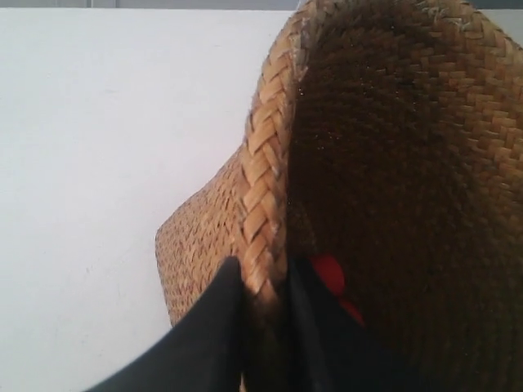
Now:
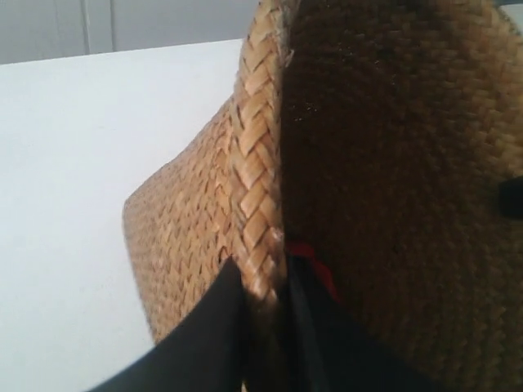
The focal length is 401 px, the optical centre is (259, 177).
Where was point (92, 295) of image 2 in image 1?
[104, 275]
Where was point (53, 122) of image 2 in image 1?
[68, 77]
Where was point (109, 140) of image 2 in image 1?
[128, 105]
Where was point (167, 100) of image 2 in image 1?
[191, 66]
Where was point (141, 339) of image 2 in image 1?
[154, 328]
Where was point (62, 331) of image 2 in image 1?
[69, 313]
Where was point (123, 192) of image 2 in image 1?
[141, 164]
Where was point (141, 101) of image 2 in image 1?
[164, 65]
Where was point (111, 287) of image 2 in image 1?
[124, 268]
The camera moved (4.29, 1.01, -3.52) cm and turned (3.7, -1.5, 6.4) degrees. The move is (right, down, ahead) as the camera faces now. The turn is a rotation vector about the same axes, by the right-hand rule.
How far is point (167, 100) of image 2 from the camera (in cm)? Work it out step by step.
Same point in image 1: (191, 66)
Lens distortion: small
Without the rotation = (191, 66) rotated by (-3.7, 1.5, -6.4) degrees = (192, 101)
Parallax in x = 192 - 167 = 25 px
Pixels from centre = 192 - 259 = -67 px
Depth = (focal length * move right - pixels from centre * move ahead) / parallax = (401 * 4.29 - (-67) * (-3.52)) / 25 = (1720.29 - 235.84) / 25 = 1484.45 / 25 = 59.4 cm
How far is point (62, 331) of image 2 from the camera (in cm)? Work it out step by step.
Same point in image 1: (69, 313)
Lens distortion: small
Without the rotation = (69, 313) rotated by (-3.7, 1.5, -6.4) degrees = (95, 361)
Parallax in x = 95 - 62 = 33 px
Pixels from centre = 95 - 259 = -164 px
Depth = (focal length * move right - pixels from centre * move ahead) / parallax = (401 * 4.29 - (-164) * (-3.52)) / 33 = (1720.29 - 577.28) / 33 = 1143.01 / 33 = 34.6 cm
